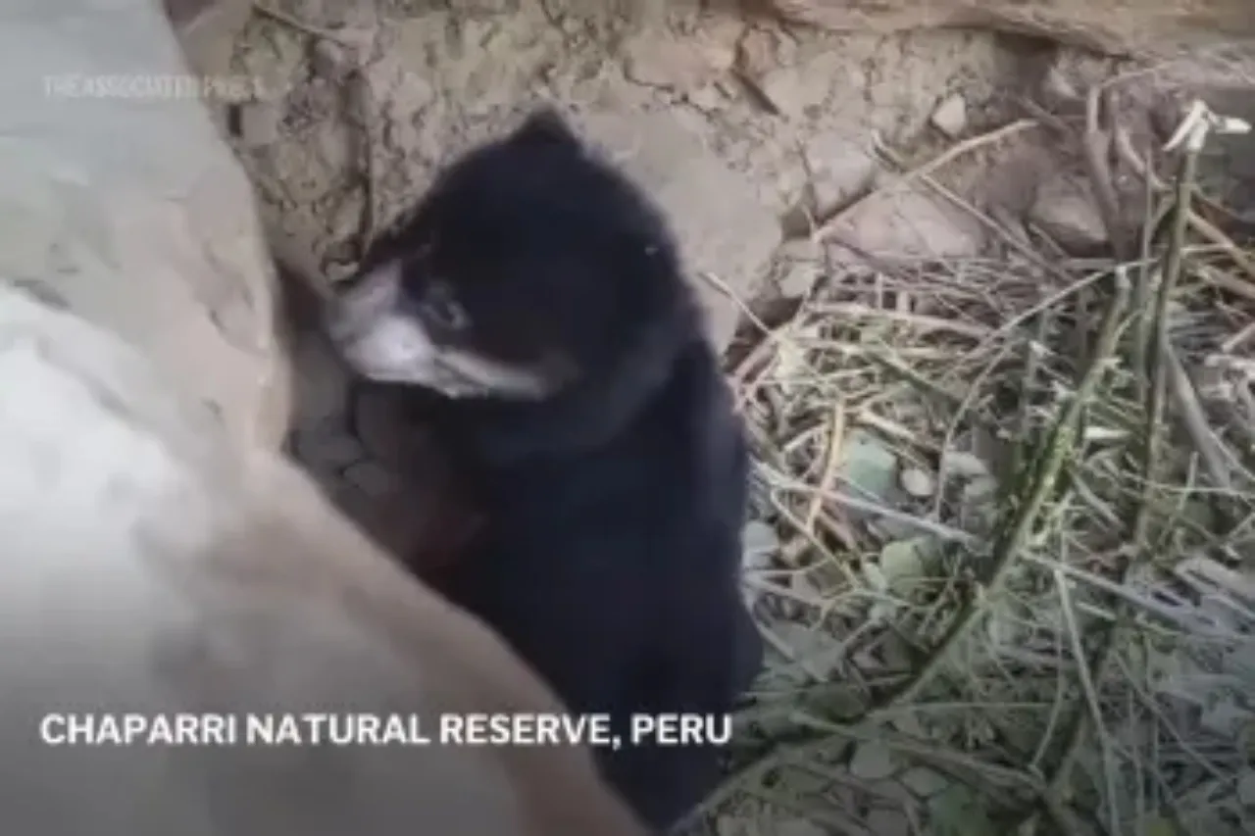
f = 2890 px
**Guess how far pixel (928, 225) is from the lens. (in m) Round it. Just the number.**
2.1

**how far between pixel (928, 225) and the black bear cub located at (577, 436)
(in m) Round it. Just the number.**
0.3

**What's the straight distance from pixel (838, 17) over to the rock located at (694, 206)? (in m) Round it. Just the number.**
0.2

**What distance separates the rock located at (694, 206) from the camera? (in m) Round it. Just the number.**
2.1

**If I drew a straight line from pixel (412, 167) to pixel (32, 92), how long would it be? (in m) Round it. Just the number.**
0.3

**Range to the black bear cub located at (577, 436)? (in m) Round it. Just the number.**
2.0

**Camera-to-pixel (838, 17) range? (in m) Round it. Just the number.**
2.2

**Distance of pixel (412, 167) from the lens? (in m) Round it. Just the number.**
2.1

